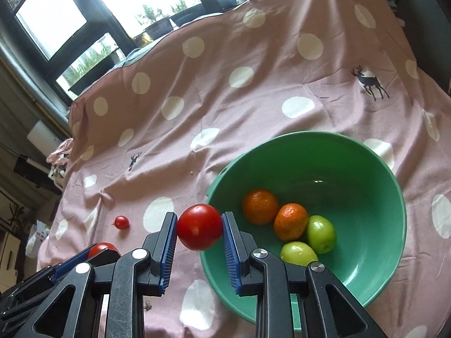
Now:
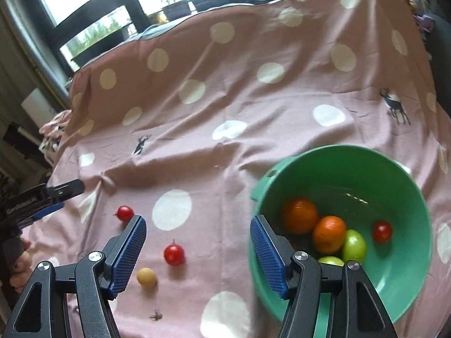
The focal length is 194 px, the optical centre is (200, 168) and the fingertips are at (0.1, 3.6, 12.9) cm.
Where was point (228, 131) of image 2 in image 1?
[203, 139]
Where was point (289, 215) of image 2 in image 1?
[247, 207]
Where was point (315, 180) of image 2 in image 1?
[273, 171]
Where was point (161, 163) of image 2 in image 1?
[147, 175]
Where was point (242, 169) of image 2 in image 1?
[209, 171]
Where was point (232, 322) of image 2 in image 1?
[203, 307]
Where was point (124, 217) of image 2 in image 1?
[121, 226]
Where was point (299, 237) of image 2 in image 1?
[261, 227]
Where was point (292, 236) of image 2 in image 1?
[255, 227]
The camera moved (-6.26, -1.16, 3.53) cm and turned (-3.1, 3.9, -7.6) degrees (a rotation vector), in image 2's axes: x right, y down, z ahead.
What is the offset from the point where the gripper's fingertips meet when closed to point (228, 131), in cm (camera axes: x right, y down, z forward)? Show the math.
In image 1: (203, 139)
Lens distortion: small
Without the rotation = (203, 139) rotated by (3.1, -3.9, 7.6) degrees = (194, 128)
Disparity in x = 194 - 228 = -34 px
Pixels from centre = 194 - 200 = -6 px
Depth = (focal length * move right - pixels from centre * move ahead) / disparity = (194 * (-6.26) - (-6) * 3.53) / (-34) = (-1214.44 - (-21.18)) / (-34) = -1193.26 / (-34) = 35.1 cm
Right of the camera = (x - centre x) * depth / focal length = (228 - 200) * 35.1 / 194 = 5.1 cm
Down from the camera = (y - centre y) * depth / focal length = (131 - 168) * 35.1 / 194 = -6.7 cm
From the fingertips = (right, down, depth) - fingertips = (5.1, -6.7, 35.1) - (0.1, 3.6, 12.9) = (5.0, -10.3, 22.2) cm
Between the fingers? no
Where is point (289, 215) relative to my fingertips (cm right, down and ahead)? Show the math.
In image 1: (247, 207)
Lens distortion: too large to triangulate
Depth by eye ~ 19.3 cm
Right of the camera ~ 9.8 cm
Down from the camera ~ 5.2 cm
From the fingertips = (right, down, depth) - fingertips = (9.8, 5.2, 19.3) - (0.1, 3.6, 12.9) = (9.7, 1.6, 6.4) cm
Between the fingers? no
